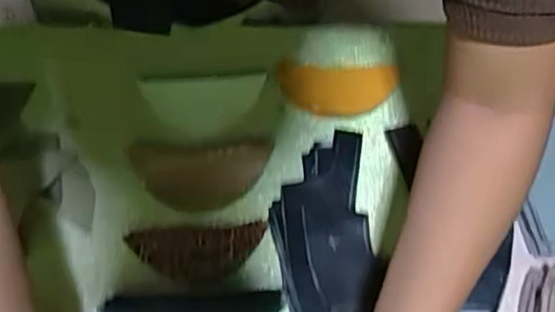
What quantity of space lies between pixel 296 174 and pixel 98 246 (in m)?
0.188

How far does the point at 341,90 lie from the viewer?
0.574 metres

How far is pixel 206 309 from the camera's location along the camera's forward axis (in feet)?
1.713

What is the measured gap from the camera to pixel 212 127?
1.824 feet

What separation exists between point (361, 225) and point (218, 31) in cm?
22.1

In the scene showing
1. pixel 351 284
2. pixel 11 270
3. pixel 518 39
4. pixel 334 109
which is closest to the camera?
pixel 518 39

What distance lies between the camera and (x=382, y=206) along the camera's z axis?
0.557 meters

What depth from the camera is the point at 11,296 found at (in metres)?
0.349

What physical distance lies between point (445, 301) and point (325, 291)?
6.86 inches

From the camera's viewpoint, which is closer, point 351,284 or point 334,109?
point 351,284

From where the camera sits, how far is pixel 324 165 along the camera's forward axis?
0.554 m

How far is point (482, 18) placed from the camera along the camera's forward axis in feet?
1.015

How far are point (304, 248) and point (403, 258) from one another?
16.3cm

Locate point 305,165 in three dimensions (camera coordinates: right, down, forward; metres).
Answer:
(0.026, 0.009, 0.560)

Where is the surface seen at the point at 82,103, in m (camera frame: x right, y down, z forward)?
(-0.175, -0.047, 0.551)

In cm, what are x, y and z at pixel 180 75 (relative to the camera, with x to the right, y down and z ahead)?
(-8.9, -7.4, 56.4)

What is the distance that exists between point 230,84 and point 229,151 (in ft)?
0.207

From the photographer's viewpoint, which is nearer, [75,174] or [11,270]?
[11,270]

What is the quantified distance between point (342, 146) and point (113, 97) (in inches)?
8.39

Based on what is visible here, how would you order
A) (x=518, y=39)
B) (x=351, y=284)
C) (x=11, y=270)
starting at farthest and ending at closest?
(x=351, y=284), (x=11, y=270), (x=518, y=39)

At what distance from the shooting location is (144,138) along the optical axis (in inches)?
21.69

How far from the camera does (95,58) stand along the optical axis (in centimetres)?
55.7

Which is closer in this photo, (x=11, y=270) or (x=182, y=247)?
(x=11, y=270)
